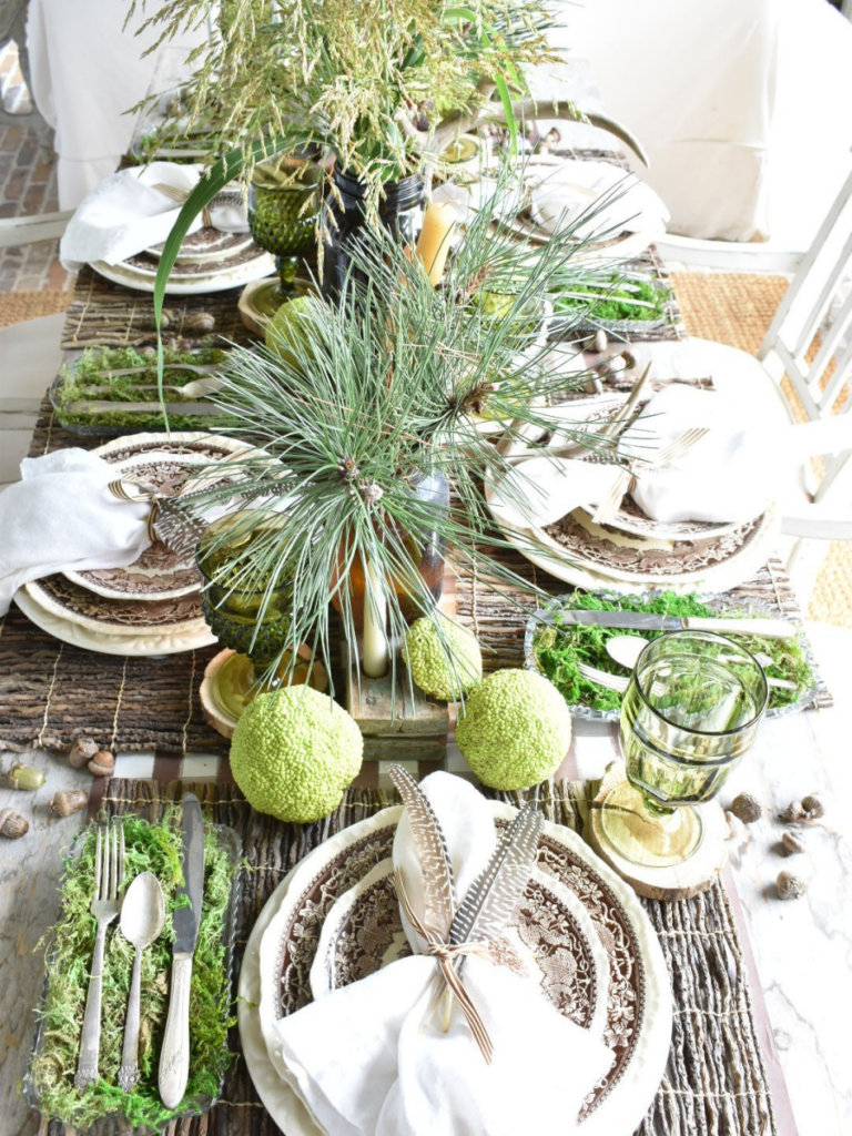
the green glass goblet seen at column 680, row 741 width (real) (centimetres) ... 8
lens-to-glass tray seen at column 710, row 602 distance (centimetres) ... 127
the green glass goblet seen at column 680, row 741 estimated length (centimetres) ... 16
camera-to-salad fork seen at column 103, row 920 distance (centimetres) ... 100
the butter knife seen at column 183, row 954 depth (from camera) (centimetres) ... 99
